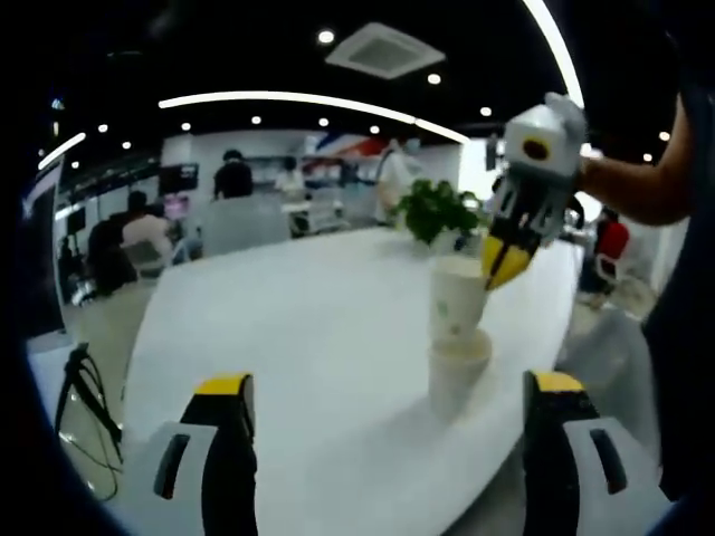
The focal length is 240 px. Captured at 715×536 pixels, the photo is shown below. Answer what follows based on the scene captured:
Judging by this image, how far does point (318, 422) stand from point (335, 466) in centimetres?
6.9

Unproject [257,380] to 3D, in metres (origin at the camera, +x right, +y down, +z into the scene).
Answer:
(-0.195, 0.165, 0.310)

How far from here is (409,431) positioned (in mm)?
249

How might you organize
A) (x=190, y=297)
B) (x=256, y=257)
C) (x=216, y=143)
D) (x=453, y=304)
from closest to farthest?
(x=453, y=304) → (x=190, y=297) → (x=256, y=257) → (x=216, y=143)

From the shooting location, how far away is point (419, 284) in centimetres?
68.5

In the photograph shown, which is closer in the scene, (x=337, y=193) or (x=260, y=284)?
(x=260, y=284)

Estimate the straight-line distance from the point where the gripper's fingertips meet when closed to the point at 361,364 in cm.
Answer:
26.5

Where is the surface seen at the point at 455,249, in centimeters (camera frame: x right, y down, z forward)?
(31.3, -10.8, 98.1)

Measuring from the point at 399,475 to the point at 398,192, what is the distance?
1.596m

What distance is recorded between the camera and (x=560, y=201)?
0.173 metres

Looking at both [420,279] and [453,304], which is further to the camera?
[420,279]

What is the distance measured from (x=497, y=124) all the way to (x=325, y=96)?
3626 millimetres

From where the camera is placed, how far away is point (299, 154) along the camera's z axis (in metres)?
4.678

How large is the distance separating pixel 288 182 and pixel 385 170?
3.192 meters

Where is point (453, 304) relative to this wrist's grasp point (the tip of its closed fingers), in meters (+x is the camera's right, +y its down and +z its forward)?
(0.070, -0.023, 0.093)

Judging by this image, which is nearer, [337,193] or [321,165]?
[337,193]

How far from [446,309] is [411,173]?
159.6 centimetres

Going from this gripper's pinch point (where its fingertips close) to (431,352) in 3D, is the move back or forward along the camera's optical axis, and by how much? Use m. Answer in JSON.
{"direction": "forward", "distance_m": 0.126}

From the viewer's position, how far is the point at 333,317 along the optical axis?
50.3cm

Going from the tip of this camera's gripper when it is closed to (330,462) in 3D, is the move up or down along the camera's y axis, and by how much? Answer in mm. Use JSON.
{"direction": "down", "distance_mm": 161}

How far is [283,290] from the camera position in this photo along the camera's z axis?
0.619 metres

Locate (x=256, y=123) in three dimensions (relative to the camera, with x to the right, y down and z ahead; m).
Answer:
(-2.701, -3.255, 3.817)

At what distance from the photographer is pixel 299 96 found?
2.806 m

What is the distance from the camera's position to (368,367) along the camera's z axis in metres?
0.364

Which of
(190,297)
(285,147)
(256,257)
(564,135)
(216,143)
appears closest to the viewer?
(564,135)

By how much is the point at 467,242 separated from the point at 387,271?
1.185 ft

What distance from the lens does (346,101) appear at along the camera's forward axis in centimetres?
323.6
